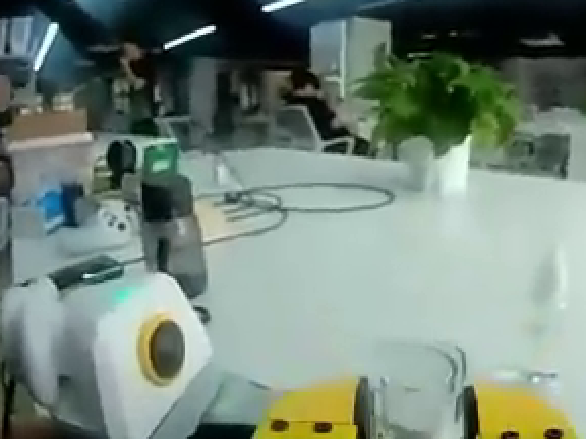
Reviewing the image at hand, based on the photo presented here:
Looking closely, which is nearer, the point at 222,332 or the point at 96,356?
the point at 96,356

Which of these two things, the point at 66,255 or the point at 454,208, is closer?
the point at 66,255

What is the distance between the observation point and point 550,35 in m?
4.156

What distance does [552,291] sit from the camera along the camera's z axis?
260 millimetres

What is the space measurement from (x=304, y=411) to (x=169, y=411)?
0.097 m

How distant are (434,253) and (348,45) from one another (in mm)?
5209

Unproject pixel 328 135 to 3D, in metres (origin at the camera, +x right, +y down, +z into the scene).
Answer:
(0.263, -0.640, 3.252)

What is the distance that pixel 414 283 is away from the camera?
0.494 metres

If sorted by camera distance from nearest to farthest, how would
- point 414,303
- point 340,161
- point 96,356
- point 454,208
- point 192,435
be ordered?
point 96,356
point 192,435
point 414,303
point 454,208
point 340,161

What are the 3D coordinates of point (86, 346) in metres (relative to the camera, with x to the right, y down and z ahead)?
(-0.079, 0.046, 0.141)

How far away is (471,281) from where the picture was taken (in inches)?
19.08

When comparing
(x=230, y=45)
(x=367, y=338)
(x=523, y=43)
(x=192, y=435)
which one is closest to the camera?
(x=192, y=435)

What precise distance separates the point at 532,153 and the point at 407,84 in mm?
3274

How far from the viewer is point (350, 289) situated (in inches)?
19.55

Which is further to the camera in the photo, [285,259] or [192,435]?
[285,259]

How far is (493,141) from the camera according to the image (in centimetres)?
83.8

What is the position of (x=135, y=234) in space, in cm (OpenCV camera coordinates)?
(-28.0, 3.1, 72.3)

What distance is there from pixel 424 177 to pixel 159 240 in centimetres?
66.1

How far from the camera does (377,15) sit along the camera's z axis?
5.144 m

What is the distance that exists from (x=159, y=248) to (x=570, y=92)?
17.357 ft

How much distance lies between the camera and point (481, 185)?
103.2cm

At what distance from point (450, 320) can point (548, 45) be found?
17.158 feet

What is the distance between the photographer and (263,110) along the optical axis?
18.172 feet
